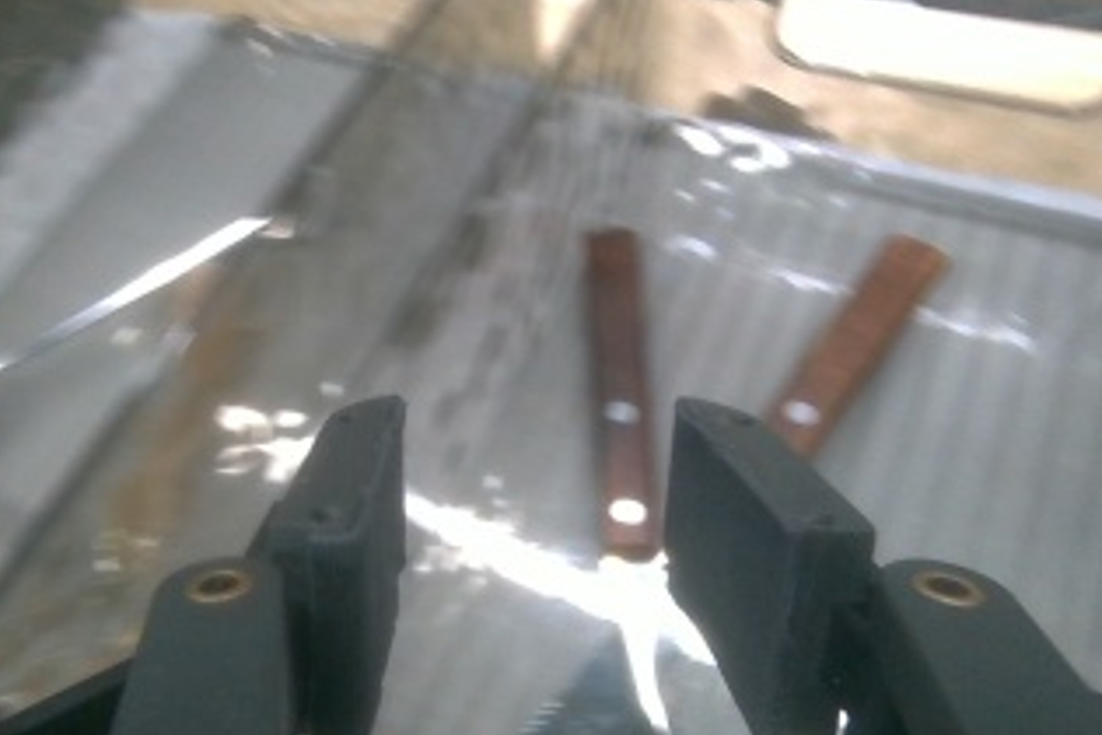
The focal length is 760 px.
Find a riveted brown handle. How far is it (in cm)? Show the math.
Pixel: (848, 351)
Edges: (831, 324), (880, 359)
Size in pixels = √((880 − 831)² + (359 − 324)²) = 60 px
Physical size ≈ 1.5 cm
Depth = focal length × physical size / size in pixels = 760 × 1.5 / 60 = 19.0 cm
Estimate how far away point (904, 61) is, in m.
0.203
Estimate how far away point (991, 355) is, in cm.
20.1
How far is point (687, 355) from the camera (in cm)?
21.5
